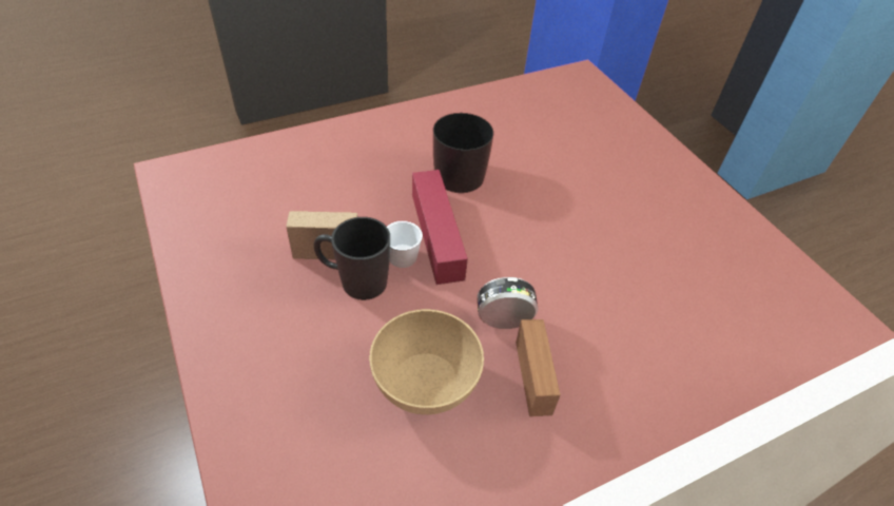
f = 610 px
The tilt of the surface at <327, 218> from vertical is 90 deg.
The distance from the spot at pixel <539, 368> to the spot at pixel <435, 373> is 6 inches.
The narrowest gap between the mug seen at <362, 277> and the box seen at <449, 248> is 3 inches.
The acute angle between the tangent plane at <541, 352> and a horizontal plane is 0 deg.
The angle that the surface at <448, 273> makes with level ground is 90 deg.
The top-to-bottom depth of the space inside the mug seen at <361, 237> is 4 inches.
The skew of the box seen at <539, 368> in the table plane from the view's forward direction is 8 deg.
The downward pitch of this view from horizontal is 48 deg.
